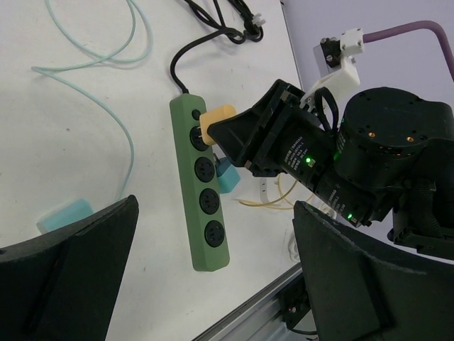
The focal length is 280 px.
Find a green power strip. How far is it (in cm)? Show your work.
Pixel: (194, 155)
Opposite edges: (185, 93), (212, 270)
Size in pixels = sqrt((212 - 185)^2 + (270 - 93)^2) = 179 px
Real size ≈ 24.5 cm
Depth = focal length * real size / size in pixels = 280 * 24.5 / 179 = 38.3 cm
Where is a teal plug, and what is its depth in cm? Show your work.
Pixel: (229, 177)
Opposite edges: (224, 157), (231, 190)
Size in pixels = sqrt((231 - 224)^2 + (190 - 157)^2) = 34 px
Real size ≈ 5.2 cm
Depth = focal length * real size / size in pixels = 280 * 5.2 / 34 = 42.8 cm
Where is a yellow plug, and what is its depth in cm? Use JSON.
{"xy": [213, 116], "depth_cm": 35.2}
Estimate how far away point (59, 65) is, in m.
0.301
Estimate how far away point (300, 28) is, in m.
0.813
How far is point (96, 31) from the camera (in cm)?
34.0
